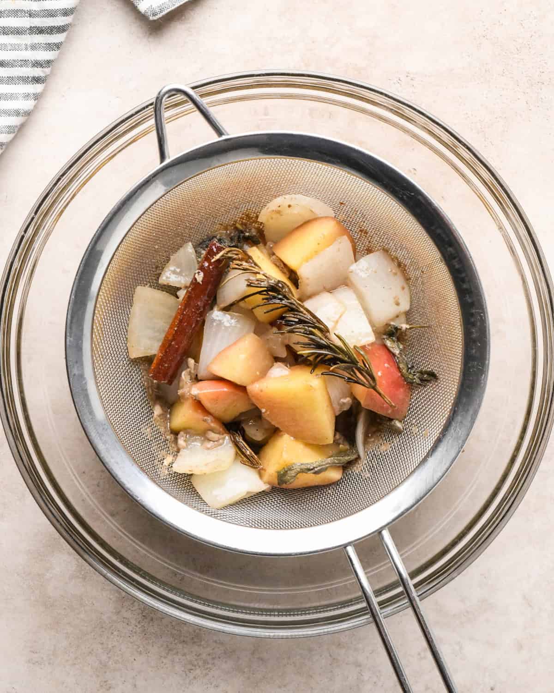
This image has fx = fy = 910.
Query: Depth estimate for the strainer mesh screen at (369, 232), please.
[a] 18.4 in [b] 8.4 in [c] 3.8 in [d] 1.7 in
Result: a
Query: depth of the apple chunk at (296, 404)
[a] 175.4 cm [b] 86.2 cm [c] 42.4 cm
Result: c
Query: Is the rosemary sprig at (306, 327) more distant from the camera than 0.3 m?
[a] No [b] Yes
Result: b
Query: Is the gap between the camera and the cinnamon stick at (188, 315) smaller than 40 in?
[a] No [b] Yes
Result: b
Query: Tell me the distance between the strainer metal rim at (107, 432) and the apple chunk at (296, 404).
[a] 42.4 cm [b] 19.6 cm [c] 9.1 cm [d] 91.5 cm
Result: c
